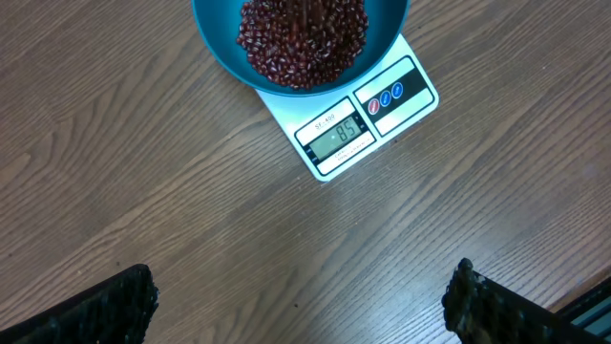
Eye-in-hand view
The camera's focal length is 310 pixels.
1. If the gripper were to line up with the scale at (358, 129), would it shift left or right?
(A) right
(B) left
A
2. how far do I still have to push forward to be even with the scale at (358, 129)
(A) 23.7 centimeters
(B) 12.1 centimeters
(C) 46.3 centimeters
(D) 6.2 centimeters
A
